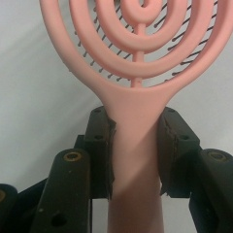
Depth to the hairbrush handle at 135,146, please. Measure in cm. Reply in plain English. It's about 7.6 cm away.
Depth to the spot at pixel 149,106, please. Measure in cm. Reply in plain English. It's about 7.3 cm away.
Depth to the spot at pixel 164,116, please. Measure in cm. Reply in plain English. It's about 7.8 cm away.
Depth to the spot at pixel 170,220, please. Measure in cm. Reply in plain English. It's about 15.0 cm away.
Depth to the spot at pixel 177,56, please. Measure in cm. Reply in plain English. It's about 7.2 cm away.
Depth to the spot at pixel 73,121, please. Measure in cm. Reply in plain English. It's about 17.3 cm away.
camera to the spot at pixel 28,50 distance pls
Measure in cm. Reply in plain English. Somewhere near 19.4 cm.
What's the camera depth reading for the spot at pixel 168,91 in cm? Reply in plain English. About 7.5 cm from the camera.
